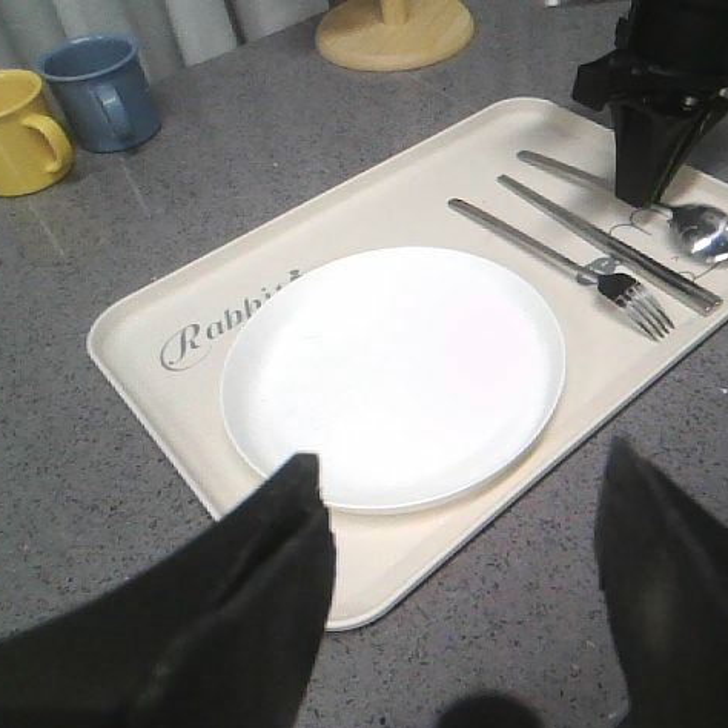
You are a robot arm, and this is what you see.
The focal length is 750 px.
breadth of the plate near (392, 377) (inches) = 7.1
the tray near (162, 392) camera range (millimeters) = 421
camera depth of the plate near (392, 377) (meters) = 0.413
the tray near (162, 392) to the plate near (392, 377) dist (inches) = 5.1
